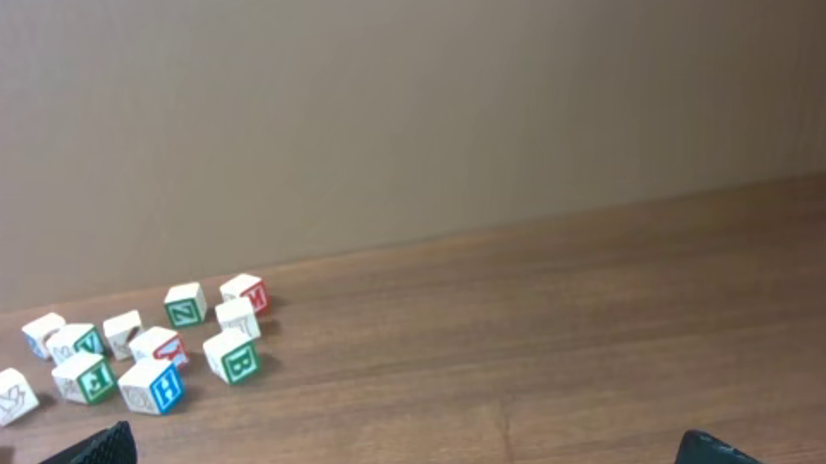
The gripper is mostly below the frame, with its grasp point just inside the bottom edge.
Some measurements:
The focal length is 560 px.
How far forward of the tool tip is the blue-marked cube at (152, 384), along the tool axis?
0.263 metres

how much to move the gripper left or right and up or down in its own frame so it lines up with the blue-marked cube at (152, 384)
Left: 0.189 metres, down: 0.190 metres

